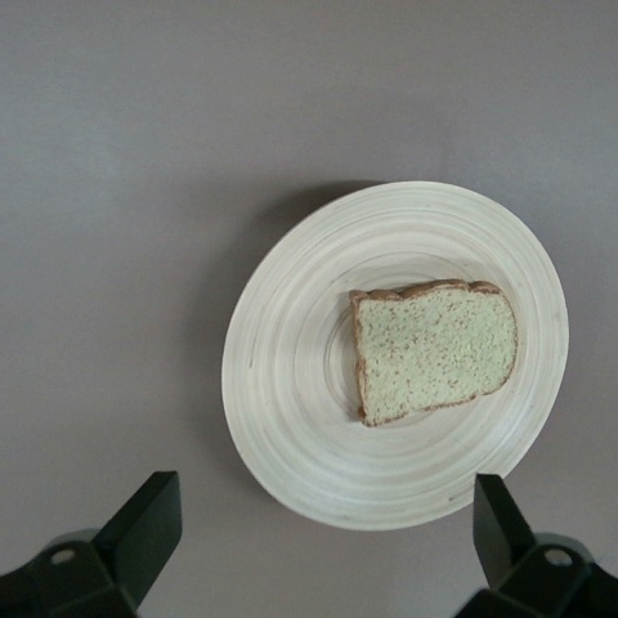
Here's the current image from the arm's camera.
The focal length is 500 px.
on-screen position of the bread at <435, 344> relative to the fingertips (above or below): above
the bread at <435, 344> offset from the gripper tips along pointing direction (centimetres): 26.5
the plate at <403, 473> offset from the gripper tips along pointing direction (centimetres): 28.7
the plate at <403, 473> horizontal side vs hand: right
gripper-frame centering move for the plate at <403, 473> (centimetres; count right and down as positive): (5.2, 10.9)
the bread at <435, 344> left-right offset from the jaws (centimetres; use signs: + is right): 7.6
